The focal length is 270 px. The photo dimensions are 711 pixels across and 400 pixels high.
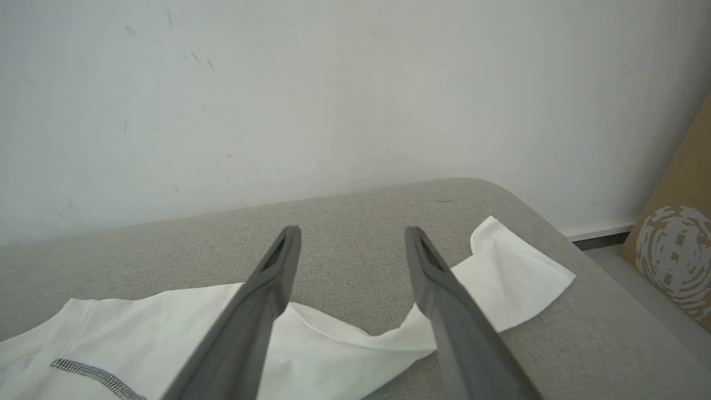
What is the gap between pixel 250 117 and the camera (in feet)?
1.50

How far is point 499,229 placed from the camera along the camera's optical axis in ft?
0.92

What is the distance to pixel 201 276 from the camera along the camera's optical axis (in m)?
0.28

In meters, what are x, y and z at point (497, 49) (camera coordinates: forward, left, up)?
(0.427, -0.230, 0.241)

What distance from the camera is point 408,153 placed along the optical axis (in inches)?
20.44

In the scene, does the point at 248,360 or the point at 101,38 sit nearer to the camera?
the point at 248,360

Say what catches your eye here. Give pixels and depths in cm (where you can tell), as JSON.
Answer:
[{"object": "white garment", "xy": [167, 328], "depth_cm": 22.6}, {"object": "brown cardboard box", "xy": [677, 245]}, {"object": "grey fabric-covered desk", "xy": [361, 222], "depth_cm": 34.2}, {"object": "white wall", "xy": [333, 100], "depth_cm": 45.2}]

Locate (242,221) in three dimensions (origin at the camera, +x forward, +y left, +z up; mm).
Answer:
(375, 153, -30)

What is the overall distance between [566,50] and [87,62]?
755mm

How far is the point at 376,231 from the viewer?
32.3cm

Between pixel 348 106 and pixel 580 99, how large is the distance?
1.404ft

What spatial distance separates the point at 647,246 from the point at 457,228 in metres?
0.63

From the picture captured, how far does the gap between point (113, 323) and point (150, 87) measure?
0.35m

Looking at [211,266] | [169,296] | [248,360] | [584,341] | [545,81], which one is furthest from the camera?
[545,81]

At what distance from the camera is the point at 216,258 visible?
305 millimetres

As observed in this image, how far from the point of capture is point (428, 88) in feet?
1.49

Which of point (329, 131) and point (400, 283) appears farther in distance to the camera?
point (329, 131)

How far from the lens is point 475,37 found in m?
0.41
